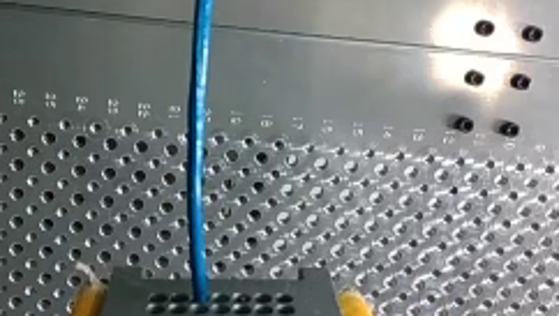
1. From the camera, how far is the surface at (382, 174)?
The surface at (382, 174) sits about 47.1 cm away.
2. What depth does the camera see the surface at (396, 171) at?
The camera is 47.1 cm from the surface at (396, 171).
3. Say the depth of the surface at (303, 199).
Close to 46.9 cm.
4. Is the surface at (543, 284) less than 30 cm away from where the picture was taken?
No
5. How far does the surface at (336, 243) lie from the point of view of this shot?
47.9 cm or so.
